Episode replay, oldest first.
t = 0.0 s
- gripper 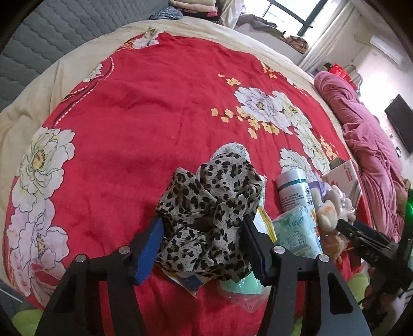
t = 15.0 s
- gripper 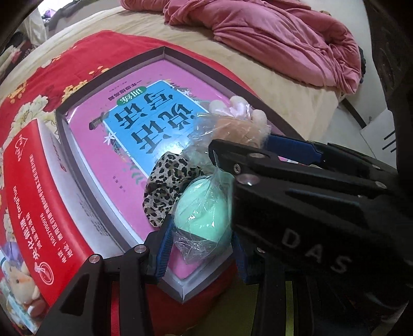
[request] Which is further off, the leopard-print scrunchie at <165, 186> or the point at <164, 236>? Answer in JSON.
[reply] {"result": "leopard-print scrunchie at <165, 186>"}
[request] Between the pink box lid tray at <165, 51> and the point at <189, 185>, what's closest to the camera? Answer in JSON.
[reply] {"result": "point at <189, 185>"}
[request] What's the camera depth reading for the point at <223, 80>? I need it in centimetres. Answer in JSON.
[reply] {"result_cm": 20.4}
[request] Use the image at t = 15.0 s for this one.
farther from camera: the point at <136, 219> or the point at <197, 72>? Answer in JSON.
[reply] {"result": "point at <197, 72>"}
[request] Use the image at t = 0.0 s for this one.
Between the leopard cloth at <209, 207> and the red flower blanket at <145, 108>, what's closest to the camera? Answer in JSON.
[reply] {"result": "leopard cloth"}
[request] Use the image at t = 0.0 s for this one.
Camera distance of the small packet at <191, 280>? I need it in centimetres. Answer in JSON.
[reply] {"result_cm": 11.2}
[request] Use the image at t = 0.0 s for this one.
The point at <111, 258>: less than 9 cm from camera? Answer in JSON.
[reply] {"result": true}
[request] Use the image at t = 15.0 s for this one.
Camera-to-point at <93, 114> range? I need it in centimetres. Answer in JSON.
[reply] {"result_cm": 18.1}
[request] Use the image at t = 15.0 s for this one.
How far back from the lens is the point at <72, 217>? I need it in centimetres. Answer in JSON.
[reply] {"result_cm": 7.6}
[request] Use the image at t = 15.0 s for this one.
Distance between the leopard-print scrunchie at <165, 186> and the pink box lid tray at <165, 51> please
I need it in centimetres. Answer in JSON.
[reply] {"result_cm": 26.3}
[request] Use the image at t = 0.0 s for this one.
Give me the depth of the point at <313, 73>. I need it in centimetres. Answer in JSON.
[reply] {"result_cm": 205.0}
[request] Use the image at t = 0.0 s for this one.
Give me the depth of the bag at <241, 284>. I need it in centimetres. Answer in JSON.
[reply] {"result_cm": 11.1}
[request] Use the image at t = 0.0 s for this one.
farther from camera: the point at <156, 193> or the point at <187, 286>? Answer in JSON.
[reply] {"result": "point at <156, 193>"}
